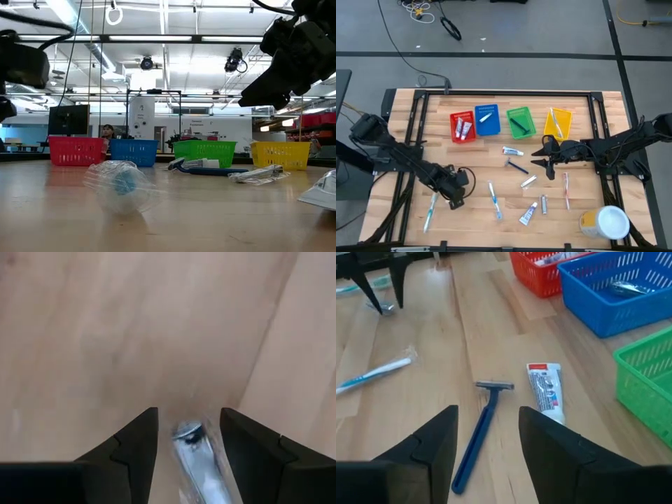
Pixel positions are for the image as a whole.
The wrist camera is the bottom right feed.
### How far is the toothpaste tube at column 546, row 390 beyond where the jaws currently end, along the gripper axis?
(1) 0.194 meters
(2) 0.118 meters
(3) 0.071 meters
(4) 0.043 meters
(2)

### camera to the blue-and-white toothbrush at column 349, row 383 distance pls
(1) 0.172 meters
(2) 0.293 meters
(2)

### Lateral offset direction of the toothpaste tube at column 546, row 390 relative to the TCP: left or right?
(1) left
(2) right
(2)

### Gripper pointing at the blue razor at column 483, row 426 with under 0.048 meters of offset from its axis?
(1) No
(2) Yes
(1)

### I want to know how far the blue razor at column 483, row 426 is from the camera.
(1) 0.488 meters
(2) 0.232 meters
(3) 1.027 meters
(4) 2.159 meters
(2)

